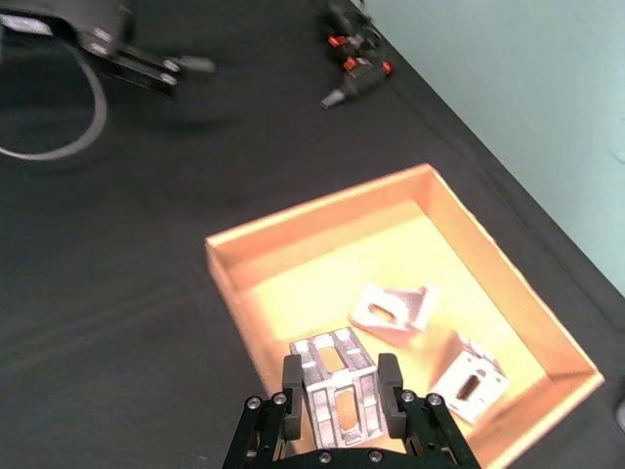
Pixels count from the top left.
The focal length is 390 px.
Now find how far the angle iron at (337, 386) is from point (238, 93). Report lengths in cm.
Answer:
32.5 centimetres
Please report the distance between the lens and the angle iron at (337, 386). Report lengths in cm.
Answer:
15.2 centimetres
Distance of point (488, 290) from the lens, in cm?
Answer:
31.8 centimetres
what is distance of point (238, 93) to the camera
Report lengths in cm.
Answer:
39.0 centimetres
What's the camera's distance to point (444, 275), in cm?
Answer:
32.2 centimetres
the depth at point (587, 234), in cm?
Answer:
63.3 centimetres
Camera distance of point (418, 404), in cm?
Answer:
13.4 centimetres
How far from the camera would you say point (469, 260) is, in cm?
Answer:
32.7 centimetres
